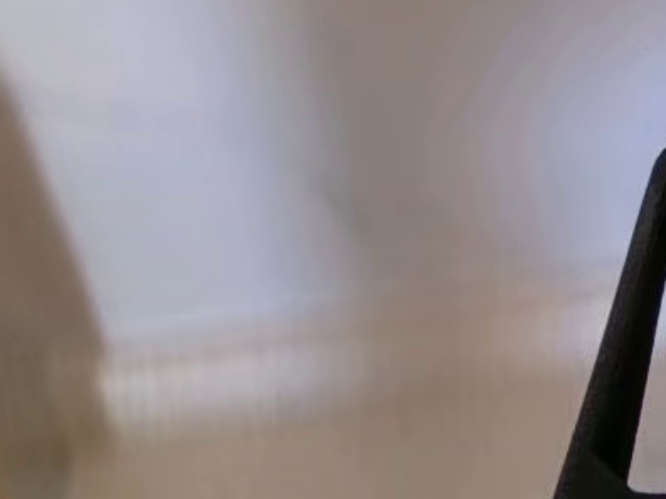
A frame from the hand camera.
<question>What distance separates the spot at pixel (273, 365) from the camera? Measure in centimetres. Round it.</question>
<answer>The image puts the spot at pixel (273, 365) at a depth of 52 cm.</answer>
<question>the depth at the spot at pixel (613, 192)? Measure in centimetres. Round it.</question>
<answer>The spot at pixel (613, 192) sits 48 cm from the camera.</answer>
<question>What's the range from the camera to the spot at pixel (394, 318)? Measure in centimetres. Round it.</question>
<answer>The spot at pixel (394, 318) appears at a camera distance of 51 cm.</answer>
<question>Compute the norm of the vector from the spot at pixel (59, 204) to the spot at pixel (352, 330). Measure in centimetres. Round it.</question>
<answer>The real-world distance between the spot at pixel (59, 204) and the spot at pixel (352, 330) is approximately 13 cm.</answer>
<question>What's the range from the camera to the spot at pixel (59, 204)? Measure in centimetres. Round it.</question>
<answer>Measured from the camera, the spot at pixel (59, 204) is 48 cm away.</answer>
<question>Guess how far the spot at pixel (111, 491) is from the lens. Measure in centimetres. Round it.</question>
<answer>The range from the camera to the spot at pixel (111, 491) is 50 cm.</answer>
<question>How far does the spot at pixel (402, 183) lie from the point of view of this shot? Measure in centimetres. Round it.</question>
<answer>Measured from the camera, the spot at pixel (402, 183) is 48 cm away.</answer>
